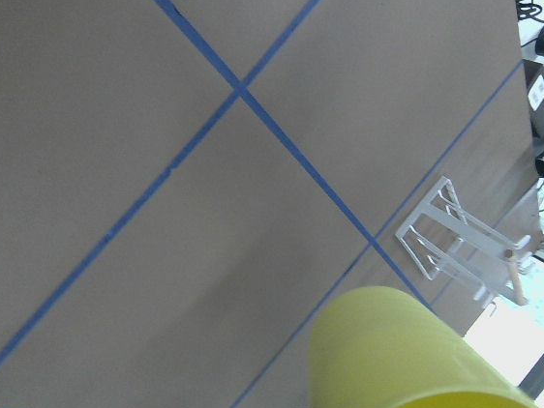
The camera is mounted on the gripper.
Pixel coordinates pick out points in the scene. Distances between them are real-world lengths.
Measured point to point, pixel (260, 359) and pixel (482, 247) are 379 mm apart.
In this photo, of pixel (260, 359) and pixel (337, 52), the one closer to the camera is pixel (337, 52).
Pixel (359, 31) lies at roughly 492 mm from the camera.
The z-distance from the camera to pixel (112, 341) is 487 mm.
